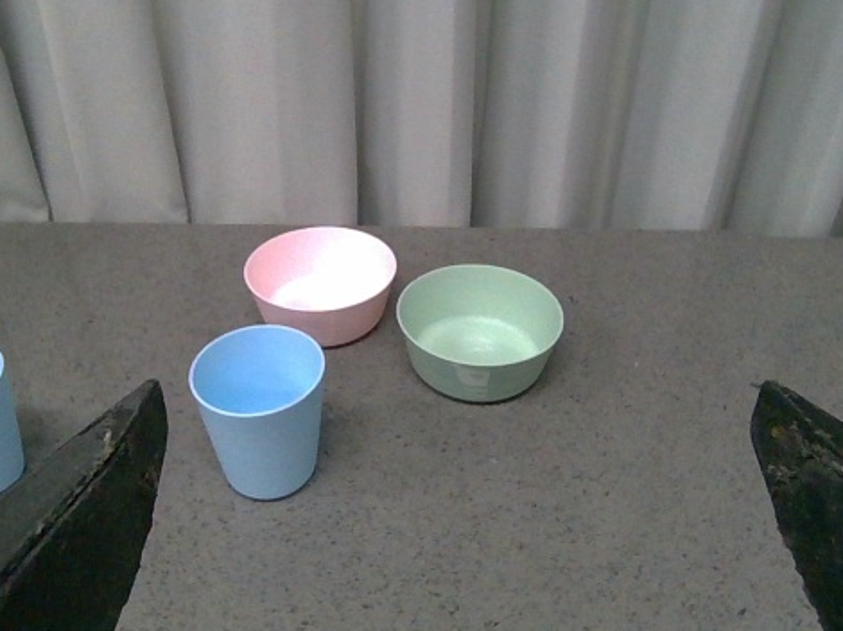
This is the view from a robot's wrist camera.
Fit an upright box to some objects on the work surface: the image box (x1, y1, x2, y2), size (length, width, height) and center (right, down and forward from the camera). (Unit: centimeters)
1. blue cup: [188, 324, 325, 500]; [7.8, 7.5, 8.1]; [-9.4, 6.2, 43.4] cm

